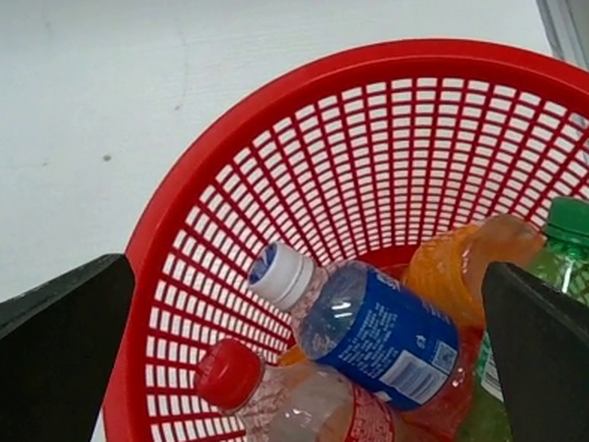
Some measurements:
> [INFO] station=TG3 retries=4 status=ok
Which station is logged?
The logged station is TG3.
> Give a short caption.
Plastic bottles in a red basket
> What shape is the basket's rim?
The basket's rim is round.
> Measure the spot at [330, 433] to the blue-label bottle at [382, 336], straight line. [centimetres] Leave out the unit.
5.5
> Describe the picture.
Several plastic bottles lie in a red mesh basket on a pale surface, with dark gripper fingers at both sides of the view.
